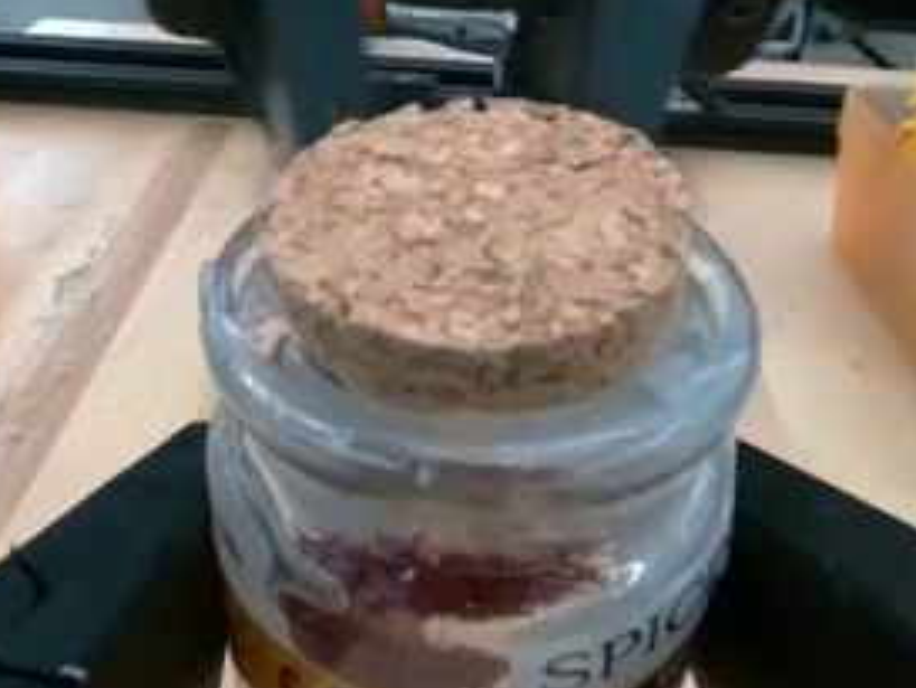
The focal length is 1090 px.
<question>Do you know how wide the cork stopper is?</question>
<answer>Around 2.8 centimeters</answer>
